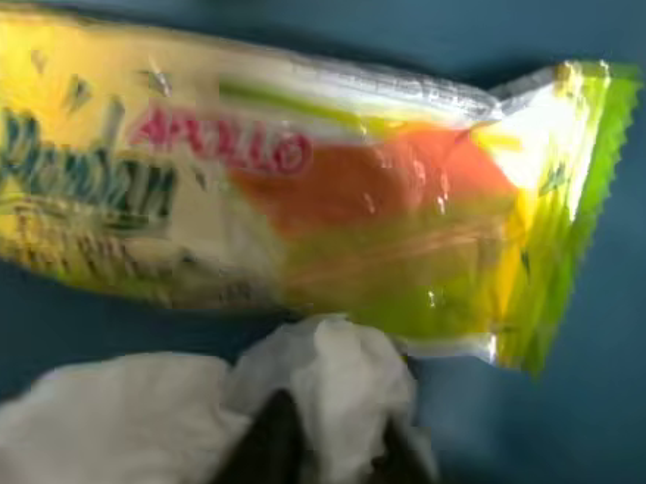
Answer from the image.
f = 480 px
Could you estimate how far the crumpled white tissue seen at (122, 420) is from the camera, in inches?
Approx. 3.5in.
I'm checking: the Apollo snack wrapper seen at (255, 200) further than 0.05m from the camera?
Yes.
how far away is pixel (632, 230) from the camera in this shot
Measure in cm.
Approx. 7.9cm.
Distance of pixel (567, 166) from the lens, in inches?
Approx. 3.2in.
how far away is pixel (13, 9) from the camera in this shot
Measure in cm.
Approx. 8.6cm.
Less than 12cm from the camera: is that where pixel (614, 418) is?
Yes.
